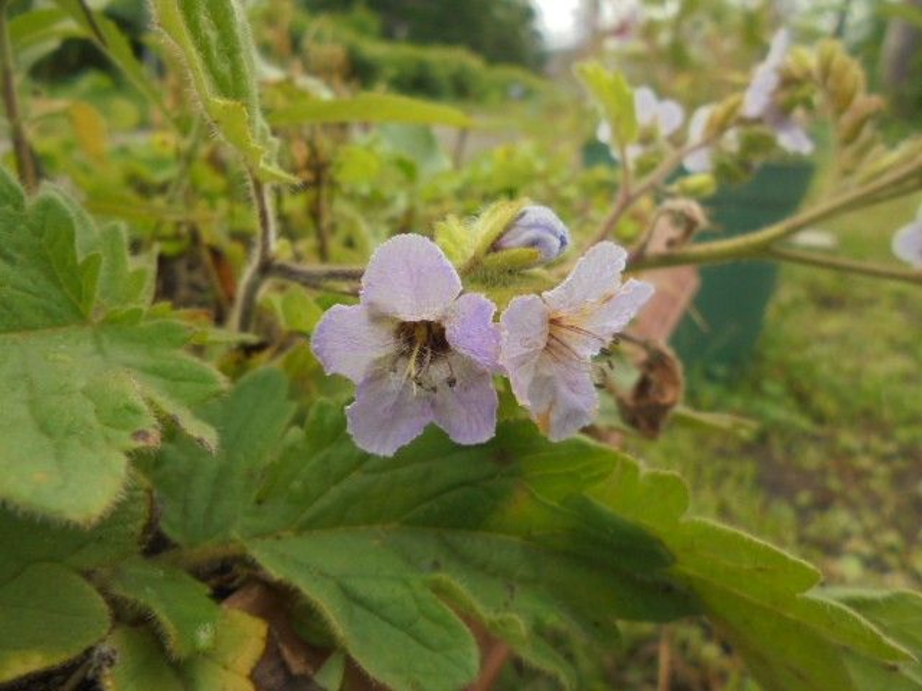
Q: Which is further off, the serrated green leaf at (369, 111) or the flower cluster at (467, 346)?
A: The serrated green leaf.
Q: From this vantage point, how far off is the hairy stem at (258, 258)?
A: Roughly 9.3 in.
Q: From where the camera is, is pixel (438, 513) the more distant one compared to pixel (16, 390)?
A: Yep.
Q: How far off is the lavender flower petal at (523, 341) from whoever took this picture?
A: Roughly 7.9 in.
Q: Under 20 in from the camera, pixel (553, 477)?
A: Yep.
